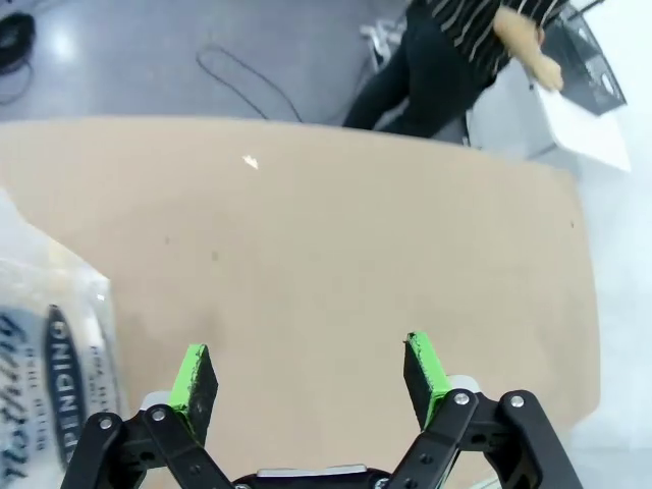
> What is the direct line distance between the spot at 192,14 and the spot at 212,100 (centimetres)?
56.0 centimetres
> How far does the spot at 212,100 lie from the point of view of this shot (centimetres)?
143.1 centimetres
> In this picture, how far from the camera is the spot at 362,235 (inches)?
19.6 inches
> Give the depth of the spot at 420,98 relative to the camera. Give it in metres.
0.957 metres
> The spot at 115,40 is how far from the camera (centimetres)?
132.3 centimetres
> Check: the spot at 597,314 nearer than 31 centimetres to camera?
no
